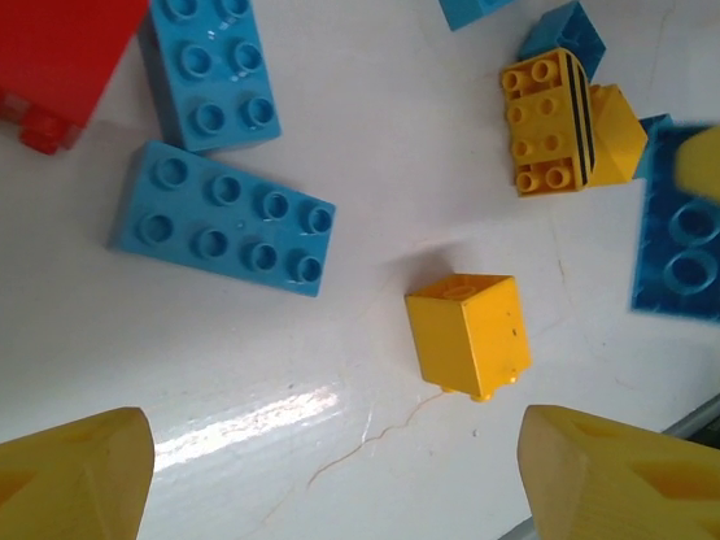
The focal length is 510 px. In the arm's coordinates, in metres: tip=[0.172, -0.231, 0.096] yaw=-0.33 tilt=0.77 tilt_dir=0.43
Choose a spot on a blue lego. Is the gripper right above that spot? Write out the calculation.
Blue lego: pixel (197, 35)
Going straight down, the gripper lands at: (186, 366)
Offset right in the picture ≈ -0.004 m
Offset up in the picture ≈ 0.098 m
Picture right, in the arm's axes = (cos(yaw), sin(yaw)) = (cos(-0.33), sin(-0.33)) = (0.946, -0.324)
Picture up, in the arm's axes = (-sin(yaw), cos(yaw)) = (0.324, 0.946)
Move = offset right × picture right + offset up × picture up = -0.004 × (0.946, -0.324) + 0.098 × (0.324, 0.946) = (0.028, 0.094) m
Goal = tip + move = (0.172, -0.231) + (0.028, 0.094) = (0.200, -0.137) m
Distance to move = √(0.028² + 0.094²) = 0.098 m
Lined up (within 0.02 m)? 0.098 ≥ 0.02, so no
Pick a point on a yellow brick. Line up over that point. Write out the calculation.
Yellow brick: pixel (620, 136)
Going straight down, the gripper lands at: (186, 366)
Offset right in the picture ≈ 0.202 m
Offset up in the picture ≈ 0.093 m
Picture right, in the arm's axes = (cos(yaw), sin(yaw)) = (cos(-0.33), sin(-0.33)) = (0.946, -0.324)
Picture up, in the arm's axes = (-sin(yaw), cos(yaw)) = (0.324, 0.946)
Move = offset right × picture right + offset up × picture up = 0.202 × (0.946, -0.324) + 0.093 × (0.324, 0.946) = (0.221, 0.023) m
Goal = tip + move = (0.172, -0.231) + (0.221, 0.023) = (0.393, -0.208) m
Distance to move = √(0.221² + 0.023²) = 0.222 m
Already lined up (within 0.02 m)? 0.222 ≥ 0.02, so no
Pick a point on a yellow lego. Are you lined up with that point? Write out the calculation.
Yellow lego: pixel (465, 318)
Going straight down, the gripper lands at: (186, 366)
Offset right in the picture ≈ 0.092 m
Offset up in the picture ≈ 0.012 m
Picture right, in the arm's axes = (cos(yaw), sin(yaw)) = (cos(-0.33), sin(-0.33)) = (0.946, -0.324)
Picture up, in the arm's axes = (-sin(yaw), cos(yaw)) = (0.324, 0.946)
Move = offset right × picture right + offset up × picture up = 0.092 × (0.946, -0.324) + 0.012 × (0.324, 0.946) = (0.091, -0.018) m
Goal = tip + move = (0.172, -0.231) + (0.091, -0.018) = (0.263, -0.249) m
Distance to move = √(0.091² + (-0.018)²) = 0.093 m
Lined up (within 0.02 m)? 0.093 ≥ 0.02, so no
